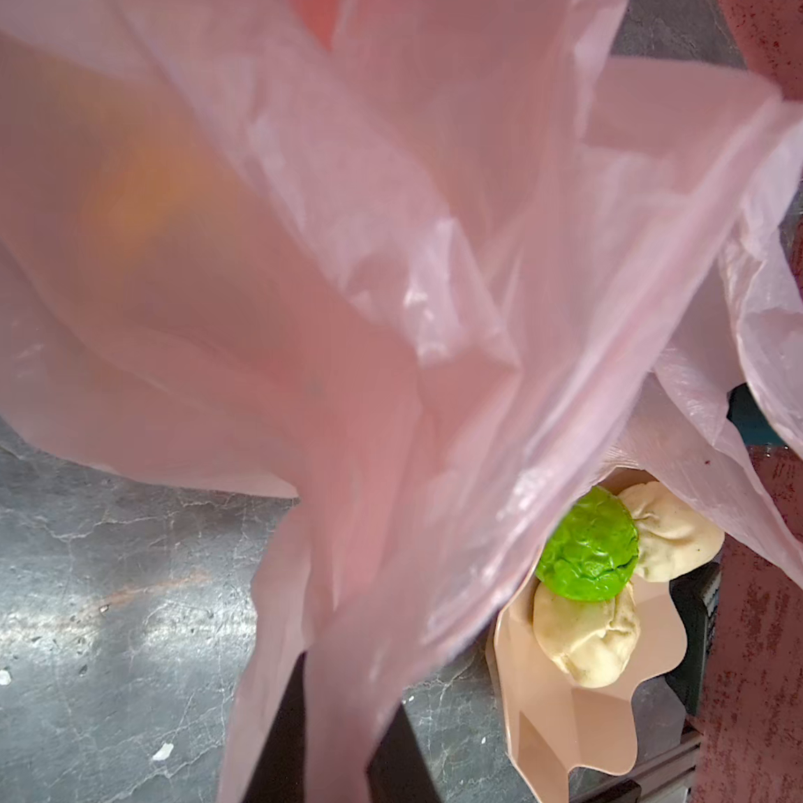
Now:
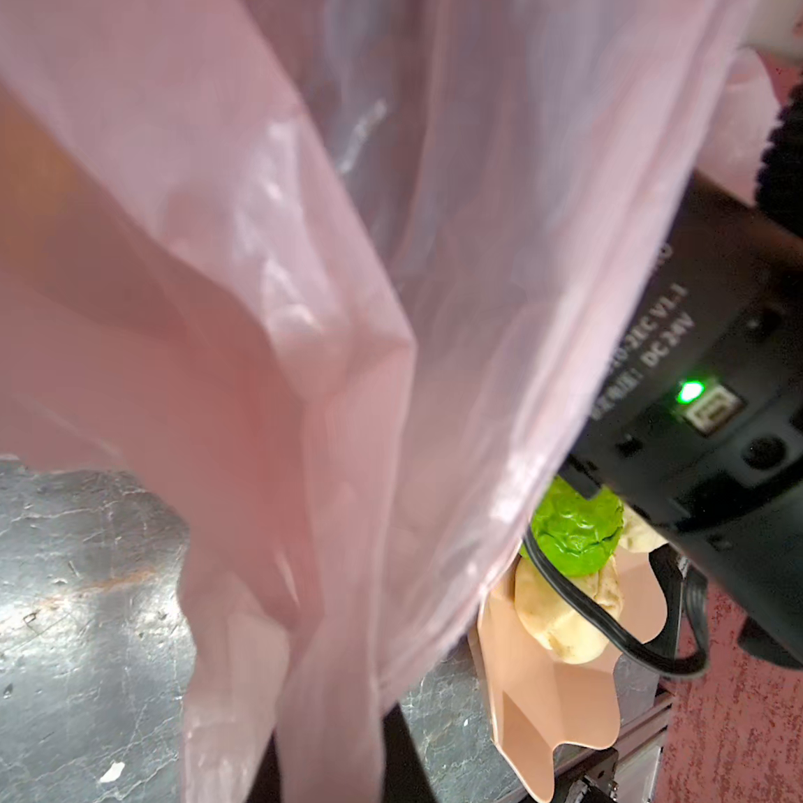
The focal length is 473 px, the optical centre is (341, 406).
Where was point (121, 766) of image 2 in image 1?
[170, 747]
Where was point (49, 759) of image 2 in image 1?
[113, 734]
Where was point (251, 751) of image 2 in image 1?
hidden
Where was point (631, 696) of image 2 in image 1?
[656, 731]
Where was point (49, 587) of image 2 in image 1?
[121, 583]
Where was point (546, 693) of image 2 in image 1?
[563, 716]
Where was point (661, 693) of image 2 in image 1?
[688, 731]
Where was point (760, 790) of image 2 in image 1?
out of view
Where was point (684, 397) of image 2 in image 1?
moved
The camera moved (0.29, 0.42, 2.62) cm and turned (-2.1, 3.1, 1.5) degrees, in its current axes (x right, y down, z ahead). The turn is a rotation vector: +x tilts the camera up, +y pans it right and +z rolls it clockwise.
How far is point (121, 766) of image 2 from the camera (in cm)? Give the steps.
In image 1: (170, 747)
Lens distortion: small, but non-square pixels can throw off triangulation
Depth ≈ 19.1 cm
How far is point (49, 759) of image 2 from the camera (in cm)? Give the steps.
In image 1: (113, 734)
Lens distortion: small, but non-square pixels can throw off triangulation
Depth ≈ 17.4 cm
